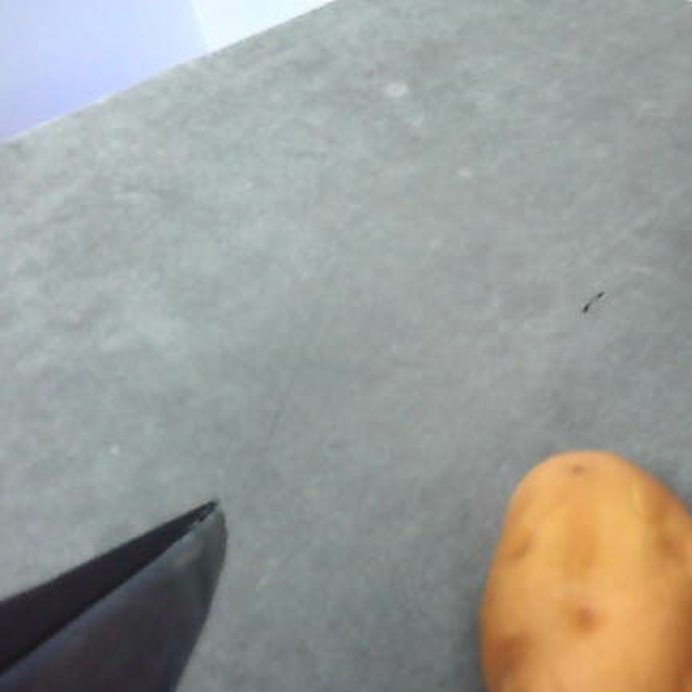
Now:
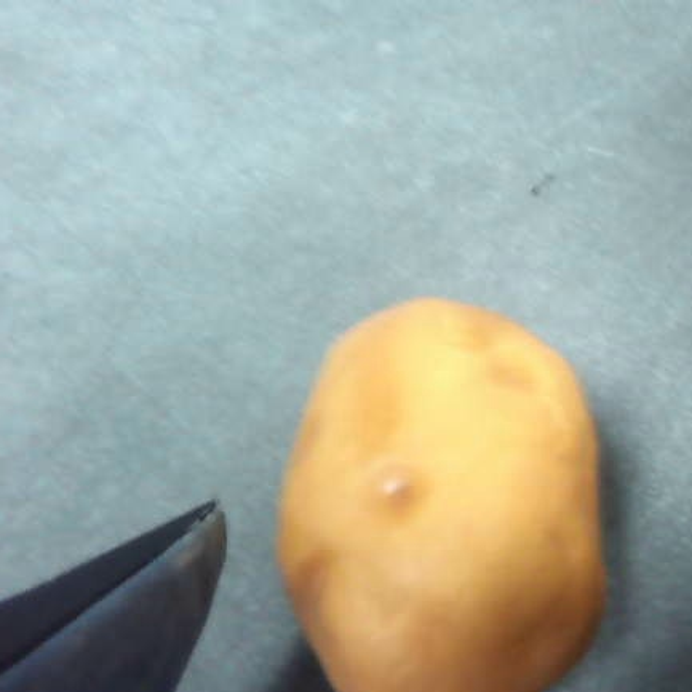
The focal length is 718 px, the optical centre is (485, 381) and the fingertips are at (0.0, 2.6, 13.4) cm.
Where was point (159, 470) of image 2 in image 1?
[305, 547]
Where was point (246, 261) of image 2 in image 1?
[360, 375]
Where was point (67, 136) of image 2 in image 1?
[221, 267]
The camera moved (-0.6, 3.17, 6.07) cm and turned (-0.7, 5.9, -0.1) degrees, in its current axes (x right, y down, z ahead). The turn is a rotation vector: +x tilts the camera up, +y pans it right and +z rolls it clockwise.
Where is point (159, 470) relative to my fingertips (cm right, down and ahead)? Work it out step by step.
Same point in image 1: (305, 547)
Lens distortion: small
With the camera's turn undone = (305, 547) rotated by (0.7, -5.9, 0.1) degrees = (224, 543)
Disparity in y = 543 − 470 = 73 px
Pixels from centre = 543 − 381 = 162 px
Depth = (focal length × move down − pixels from centre × move ahead) ÷ disparity = (718 × 3.17 − 162 × 6.07) ÷ 73 = (2276.06 − 983.34) ÷ 73 = 1292.72 ÷ 73 = 17.7 cm
Right of the camera = (x − centre x) × depth ÷ focal length = (159 − 485) × 17.7 ÷ 718 = -8.0 cm
Down from the camera = (y − centre y) × depth ÷ focal length = (470 − 381) × 17.7 ÷ 718 = 2.2 cm
From the fingertips = (right, down, depth) − fingertips = (-8.0, 2.2, 17.7) − (0.0, 2.6, 13.4) = (-8.0, -0.4, 4.3) cm
Would closing now pinch that exact spot? no
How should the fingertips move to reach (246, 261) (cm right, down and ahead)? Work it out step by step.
Same point in image 1: (360, 375)
Lens distortion: small
With the camera's turn undone = (360, 375) rotated by (0.7, -5.9, 0.1) degrees = (282, 366)
Disparity in y = 366 − 261 = 105 px
Pixels from centre = 366 − 381 = -15 px
Depth = (focal length × move down − pixels from centre × move ahead) ÷ disparity = (718 × 3.17 − (-15) × 6.07) ÷ 105 = (2276.06 − (-91.05)) ÷ 105 = 2367.11 ÷ 105 = 22.5 cm
Right of the camera = (x − centre x) × depth ÷ focal length = (246 − 485) × 22.5 ÷ 718 = -7.5 cm
Down from the camera = (y − centre y) × depth ÷ focal length = (261 − 381) × 22.5 ÷ 718 = -3.8 cm
From the fingertips = (right, down, depth) − fingertips = (-7.5, -3.8, 22.5) − (0.0, 2.6, 13.4) = (-7.5, -6.4, 9.1) cm
Would closing now pinch that exact spot? no
